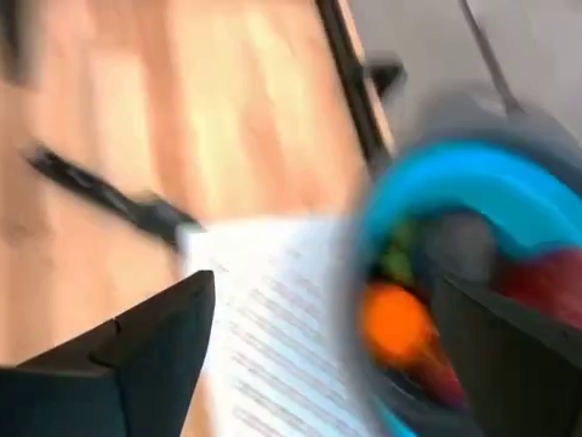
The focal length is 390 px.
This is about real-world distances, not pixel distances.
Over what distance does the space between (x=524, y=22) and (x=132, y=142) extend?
2389 millimetres

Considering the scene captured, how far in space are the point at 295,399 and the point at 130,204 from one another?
8.84 inches

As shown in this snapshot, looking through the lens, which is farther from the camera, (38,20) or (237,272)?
(38,20)

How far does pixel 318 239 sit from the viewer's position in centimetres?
24.8

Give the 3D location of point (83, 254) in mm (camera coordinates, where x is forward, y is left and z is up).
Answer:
(334, 176, -30)

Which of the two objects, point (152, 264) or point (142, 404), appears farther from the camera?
point (152, 264)

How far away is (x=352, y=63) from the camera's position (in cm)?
47.3

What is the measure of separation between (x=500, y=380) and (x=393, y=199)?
0.138 meters

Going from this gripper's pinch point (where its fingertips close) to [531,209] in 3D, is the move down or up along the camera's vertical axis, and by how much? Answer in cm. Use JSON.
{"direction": "up", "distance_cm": 2.5}

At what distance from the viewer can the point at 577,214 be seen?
228 mm

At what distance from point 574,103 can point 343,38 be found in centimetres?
204.6

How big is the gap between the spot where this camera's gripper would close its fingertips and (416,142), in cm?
12.6

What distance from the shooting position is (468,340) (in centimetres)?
8.9

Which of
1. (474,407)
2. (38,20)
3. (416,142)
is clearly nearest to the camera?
(474,407)

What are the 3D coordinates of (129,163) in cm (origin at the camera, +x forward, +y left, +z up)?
(37.1, 15.2, 5.2)

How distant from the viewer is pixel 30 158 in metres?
0.347

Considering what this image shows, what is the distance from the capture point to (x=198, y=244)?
22.7cm

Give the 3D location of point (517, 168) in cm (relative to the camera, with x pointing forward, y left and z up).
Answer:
(22.7, -12.9, 2.9)

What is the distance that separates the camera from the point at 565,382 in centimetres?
6.3

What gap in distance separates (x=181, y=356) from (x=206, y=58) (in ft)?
1.352

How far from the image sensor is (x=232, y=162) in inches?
15.84

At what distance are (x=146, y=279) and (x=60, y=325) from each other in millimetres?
73

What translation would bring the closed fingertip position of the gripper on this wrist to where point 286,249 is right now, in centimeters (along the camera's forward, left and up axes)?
(13.1, 1.2, 0.1)

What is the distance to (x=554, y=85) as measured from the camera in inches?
78.17

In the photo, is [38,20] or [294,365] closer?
[294,365]

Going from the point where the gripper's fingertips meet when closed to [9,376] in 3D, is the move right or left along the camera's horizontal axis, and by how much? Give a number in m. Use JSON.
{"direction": "left", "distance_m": 0.038}

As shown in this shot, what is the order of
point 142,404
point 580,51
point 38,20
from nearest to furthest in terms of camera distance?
point 142,404
point 38,20
point 580,51
